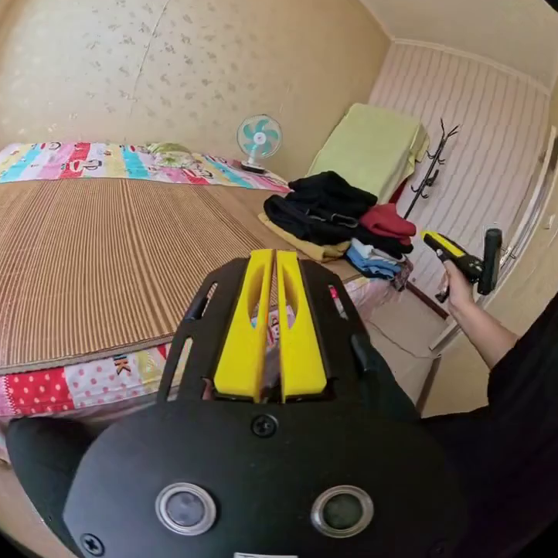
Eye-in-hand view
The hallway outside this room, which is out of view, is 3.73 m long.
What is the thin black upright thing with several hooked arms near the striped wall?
a coat rack
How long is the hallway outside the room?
3.73 m
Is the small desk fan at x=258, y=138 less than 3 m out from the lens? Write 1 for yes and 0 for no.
1
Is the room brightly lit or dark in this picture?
fairly brightly lit
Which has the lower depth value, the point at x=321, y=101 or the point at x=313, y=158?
the point at x=321, y=101
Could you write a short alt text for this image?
A black and yellow gripper points toward a bed with a woven mat and a pile of clothes in a bedroom.
